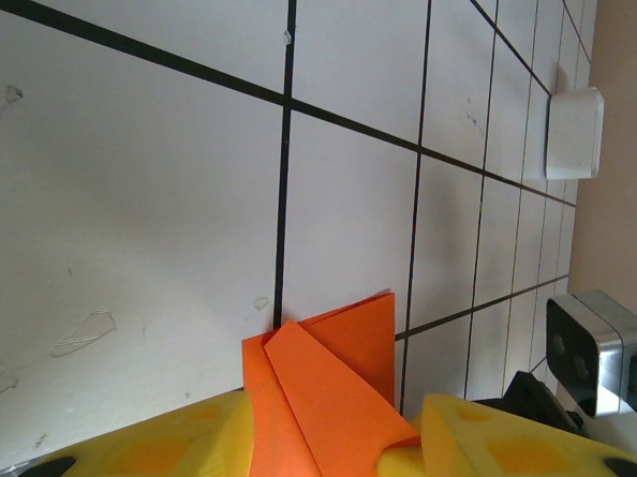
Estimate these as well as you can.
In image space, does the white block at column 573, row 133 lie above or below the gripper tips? above
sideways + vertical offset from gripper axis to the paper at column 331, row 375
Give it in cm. left by 0.1 cm, then down by 4.6 cm
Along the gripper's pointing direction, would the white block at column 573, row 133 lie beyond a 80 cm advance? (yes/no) no
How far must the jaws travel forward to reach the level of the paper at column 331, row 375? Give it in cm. 6.4 cm
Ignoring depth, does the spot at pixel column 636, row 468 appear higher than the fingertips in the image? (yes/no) no
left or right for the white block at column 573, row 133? right
